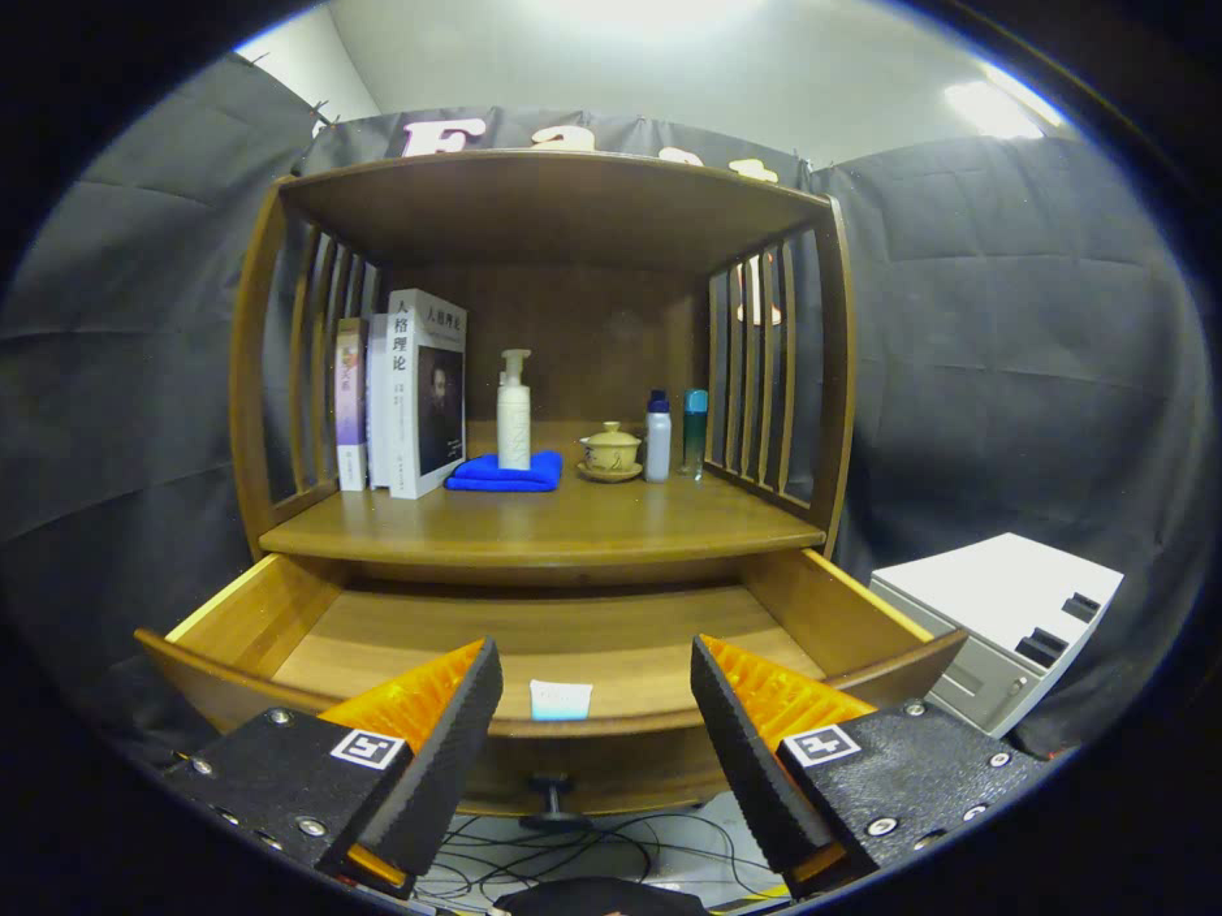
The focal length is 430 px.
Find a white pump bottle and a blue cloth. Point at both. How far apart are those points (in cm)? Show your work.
White pump bottle: at (513, 393), depth ≈ 52.5 cm
Blue cloth: at (479, 475), depth ≈ 49.2 cm
Gap in the image plane ≈ 12.2 cm
Depth gap = 52.5 - 49.2 = 3.3 cm
Straight-line distance = √(gap in the image plane² + depth gap²) = √(12.2² + 3.3²) = 12.6 cm
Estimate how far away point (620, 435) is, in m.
0.548
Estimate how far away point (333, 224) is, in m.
0.343
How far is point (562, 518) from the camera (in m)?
0.395
